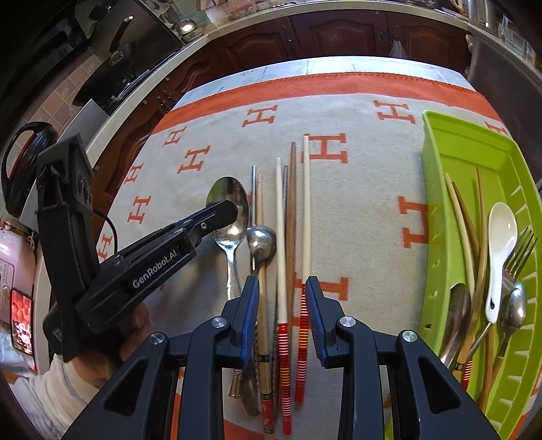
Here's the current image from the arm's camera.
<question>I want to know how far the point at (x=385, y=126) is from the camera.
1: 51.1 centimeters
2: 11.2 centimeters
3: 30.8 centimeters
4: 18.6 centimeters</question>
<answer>4: 18.6 centimeters</answer>
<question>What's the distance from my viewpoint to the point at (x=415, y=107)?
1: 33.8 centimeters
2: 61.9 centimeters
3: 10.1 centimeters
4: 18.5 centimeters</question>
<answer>4: 18.5 centimeters</answer>
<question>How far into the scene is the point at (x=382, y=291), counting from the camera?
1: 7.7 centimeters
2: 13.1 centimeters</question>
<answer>2: 13.1 centimeters</answer>
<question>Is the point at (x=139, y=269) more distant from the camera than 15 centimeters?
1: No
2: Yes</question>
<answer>1: No</answer>
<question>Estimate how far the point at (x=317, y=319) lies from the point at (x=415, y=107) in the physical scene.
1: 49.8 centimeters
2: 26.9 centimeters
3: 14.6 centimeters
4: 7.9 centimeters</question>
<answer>2: 26.9 centimeters</answer>
